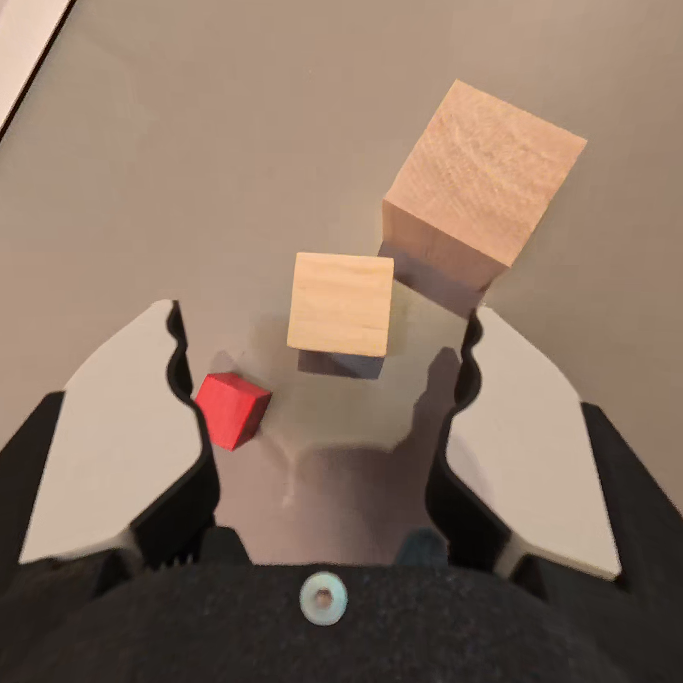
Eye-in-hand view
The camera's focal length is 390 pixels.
- pixel (351, 235) camera depth: 191 millimeters
- shallower of pixel (258, 14) and pixel (473, 234): Pixel (473, 234)
- spatial distance pixel (617, 141) to pixel (540, 484): 185 millimeters
- depth at pixel (472, 38): 189 millimeters
- pixel (540, 484) range from camera: 71 millimeters
